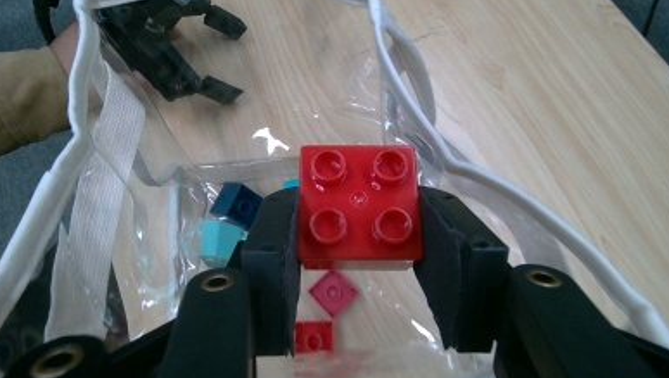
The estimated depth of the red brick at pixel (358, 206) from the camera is 3.8 in.
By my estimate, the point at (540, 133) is 14.9 in from the camera.
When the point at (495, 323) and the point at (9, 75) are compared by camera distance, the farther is the point at (9, 75).
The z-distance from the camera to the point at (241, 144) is 14.5 in.
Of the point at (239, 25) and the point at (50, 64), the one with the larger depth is the point at (239, 25).
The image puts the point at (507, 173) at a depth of 14.3 in.
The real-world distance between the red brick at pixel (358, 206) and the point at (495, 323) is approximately 1.6 in.
